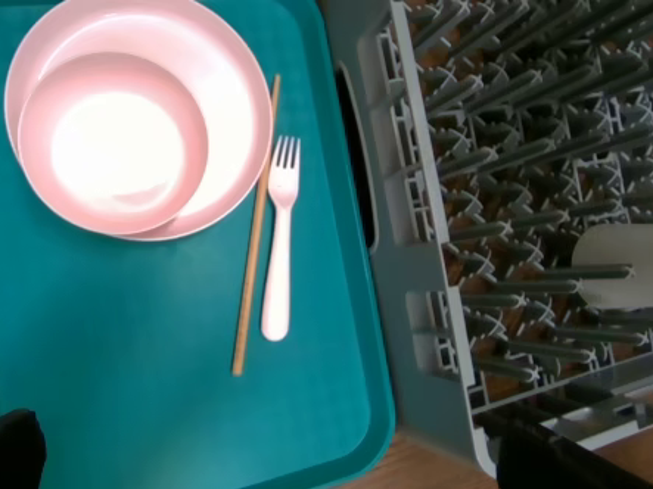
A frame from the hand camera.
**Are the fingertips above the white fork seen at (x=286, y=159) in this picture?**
no

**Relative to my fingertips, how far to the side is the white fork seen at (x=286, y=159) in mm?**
right 11 mm

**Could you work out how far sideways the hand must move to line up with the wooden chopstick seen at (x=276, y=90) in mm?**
right 3 mm

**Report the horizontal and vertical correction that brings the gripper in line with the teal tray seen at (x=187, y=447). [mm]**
left 63 mm, down 207 mm

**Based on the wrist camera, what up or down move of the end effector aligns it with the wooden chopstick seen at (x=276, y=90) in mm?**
up 30 mm

